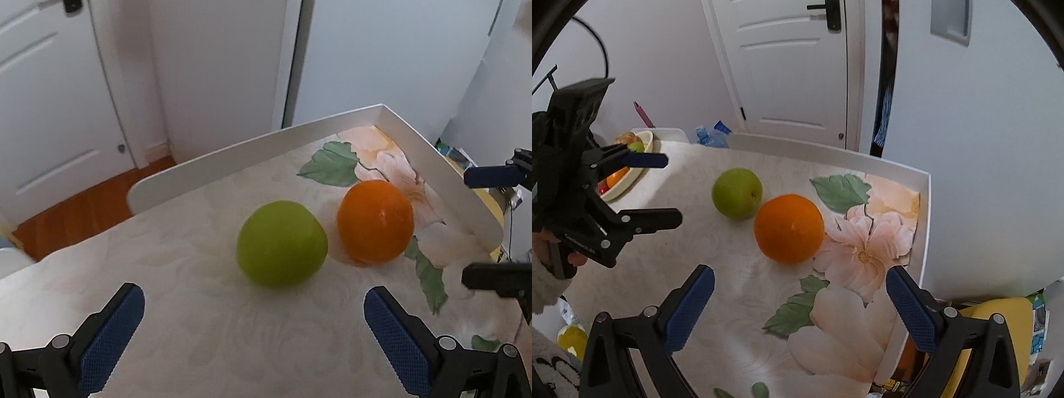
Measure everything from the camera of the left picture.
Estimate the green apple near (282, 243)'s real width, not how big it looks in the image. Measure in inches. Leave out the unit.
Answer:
2.1
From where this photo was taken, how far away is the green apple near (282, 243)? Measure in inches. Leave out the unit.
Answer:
5.6
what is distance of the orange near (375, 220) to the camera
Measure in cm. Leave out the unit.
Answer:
15.4
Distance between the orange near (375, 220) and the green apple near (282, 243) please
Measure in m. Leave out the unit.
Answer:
0.064
